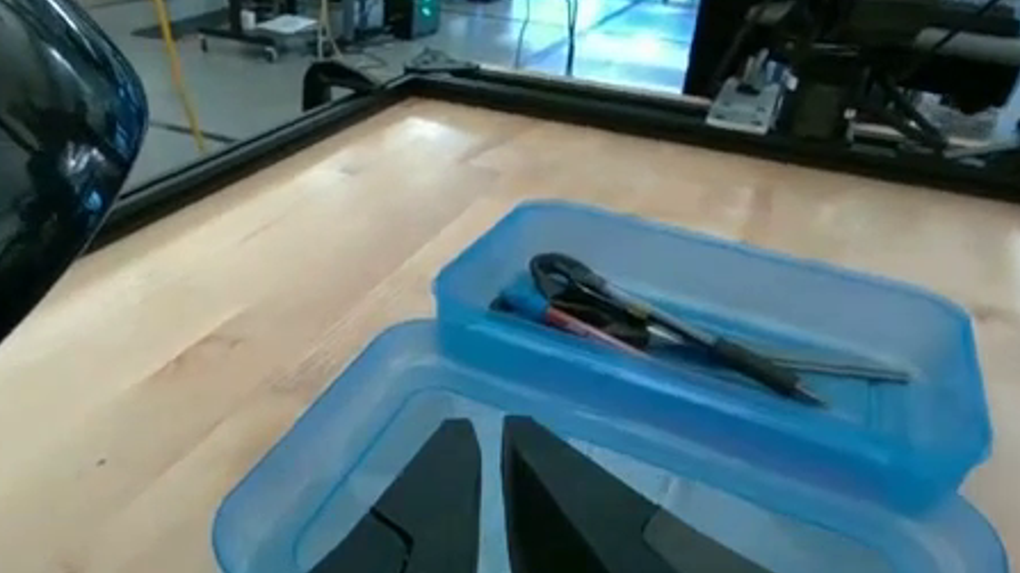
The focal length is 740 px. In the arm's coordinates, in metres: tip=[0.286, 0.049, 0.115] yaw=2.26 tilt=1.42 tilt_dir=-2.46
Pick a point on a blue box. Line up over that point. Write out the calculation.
Blue box: at (852, 453)
Going straight down, the gripper lands: below the picture
Error right in the picture ≈ 0.148 m
Error up in the picture ≈ 0.112 m
Picture right, in the arm's axes = (cos(yaw), sin(yaw)) = (cos(2.26), sin(2.26)) = (-0.636, 0.772)
Picture up, in the arm's axes = (-sin(yaw), cos(yaw)) = (-0.772, -0.636)
Move = error right * picture right + error up * picture up = 0.148 * (-0.636, 0.772) + 0.112 * (-0.772, -0.636) = (-0.181, 0.043) m
Goal = tip + move = (0.286, 0.049) + (-0.181, 0.043) = (0.105, 0.092) m
Distance to move = sqrt((-0.181)^2 + 0.043^2) = 0.186 m
Lined up to begin with (within 0.02 m)? 0.186 >= 0.02, so no
